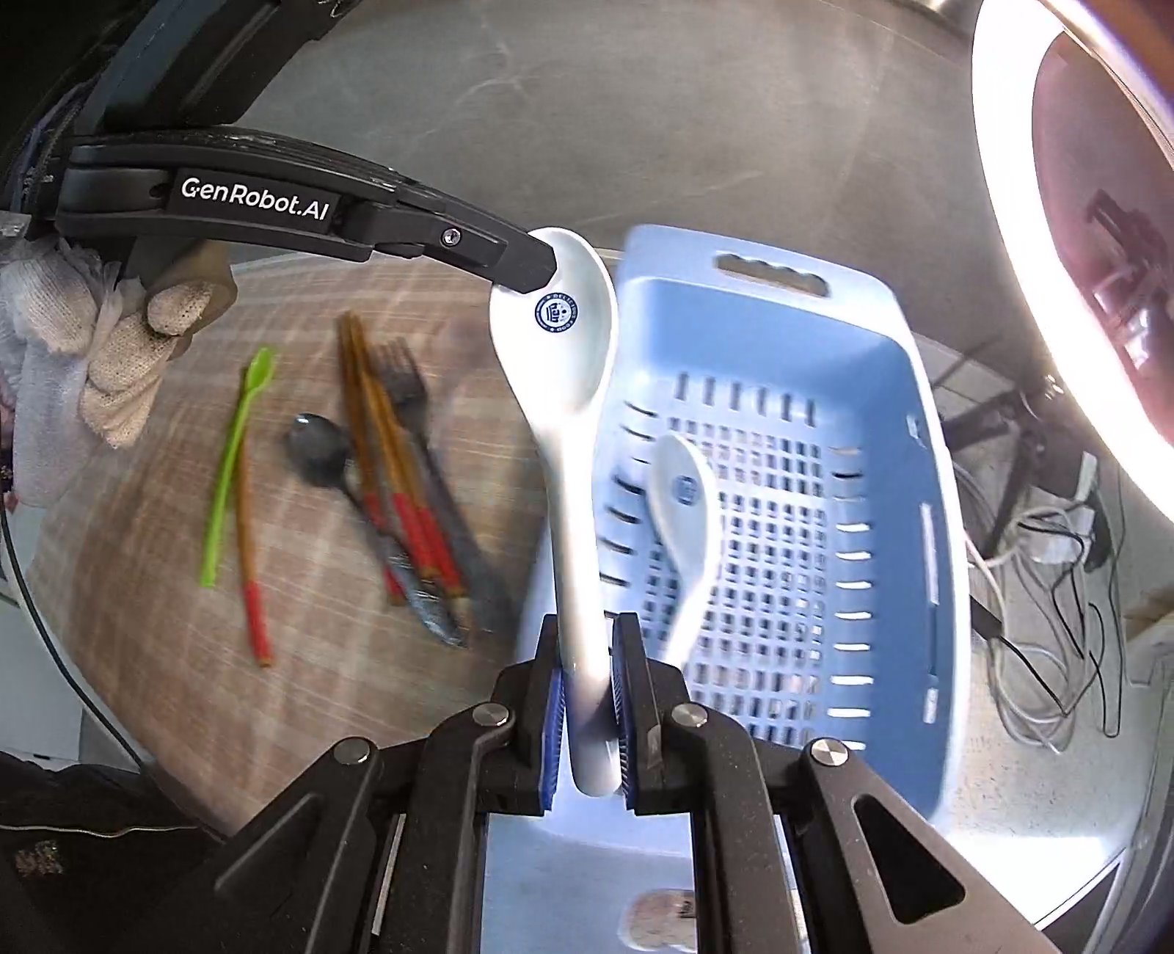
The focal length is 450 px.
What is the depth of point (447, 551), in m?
0.197
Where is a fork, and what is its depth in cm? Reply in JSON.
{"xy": [401, 379], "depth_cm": 24.2}
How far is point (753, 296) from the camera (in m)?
0.215
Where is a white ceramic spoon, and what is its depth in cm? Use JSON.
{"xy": [682, 485], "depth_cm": 21.6}
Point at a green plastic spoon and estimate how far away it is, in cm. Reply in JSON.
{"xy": [258, 376], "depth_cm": 24.4}
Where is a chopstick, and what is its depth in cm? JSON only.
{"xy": [258, 637], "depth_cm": 17.7}
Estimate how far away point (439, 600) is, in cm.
19.0
